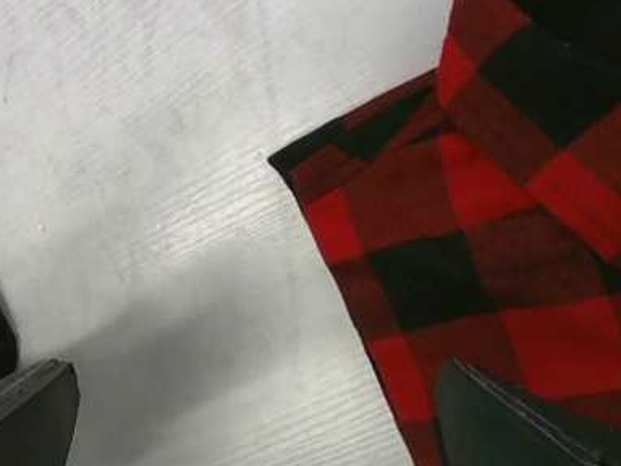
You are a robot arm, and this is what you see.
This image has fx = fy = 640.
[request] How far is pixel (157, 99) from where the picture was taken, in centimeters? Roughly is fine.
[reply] About 30cm from the camera.
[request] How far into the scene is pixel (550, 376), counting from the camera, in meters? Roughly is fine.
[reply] I'd estimate 0.23m.
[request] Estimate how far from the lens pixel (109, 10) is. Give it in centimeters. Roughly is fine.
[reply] Somewhere near 30cm.
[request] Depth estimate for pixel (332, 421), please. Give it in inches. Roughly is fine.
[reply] I'd estimate 11in.
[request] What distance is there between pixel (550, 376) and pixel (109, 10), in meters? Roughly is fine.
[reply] Around 0.25m, point to point.
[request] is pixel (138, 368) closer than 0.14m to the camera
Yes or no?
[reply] no
